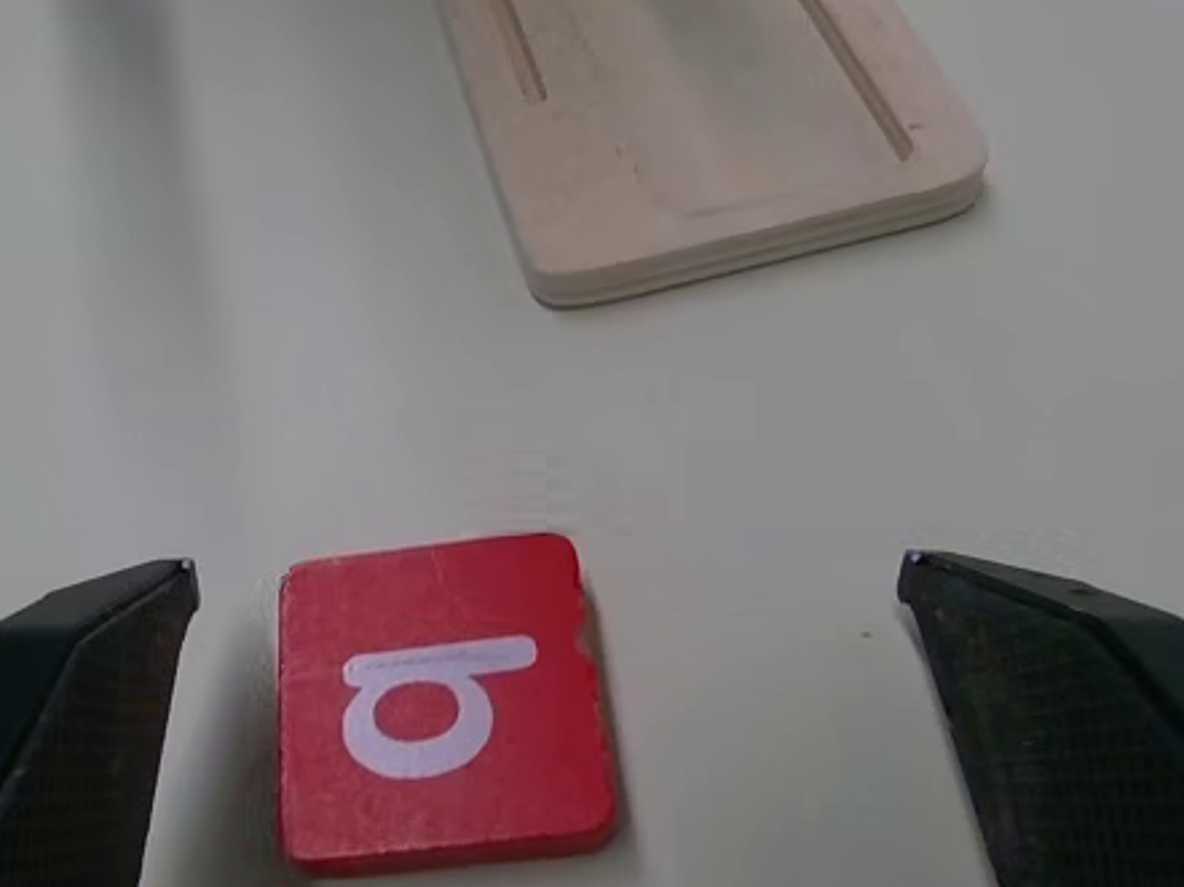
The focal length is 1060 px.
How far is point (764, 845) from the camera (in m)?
0.10
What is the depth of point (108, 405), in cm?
13.9
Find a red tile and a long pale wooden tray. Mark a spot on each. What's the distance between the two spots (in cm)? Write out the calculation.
Red tile: pixel (446, 740), depth ≈ 9.8 cm
Long pale wooden tray: pixel (708, 97), depth ≈ 15.3 cm
Gap across the image ≈ 8.9 cm
Depth gap = 15.3 − 9.8 = 5.5 cm
Distance = √(gap across the image² + depth gap²) = √(8.9² + 5.5²) = 10.5 cm
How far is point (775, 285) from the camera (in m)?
0.14
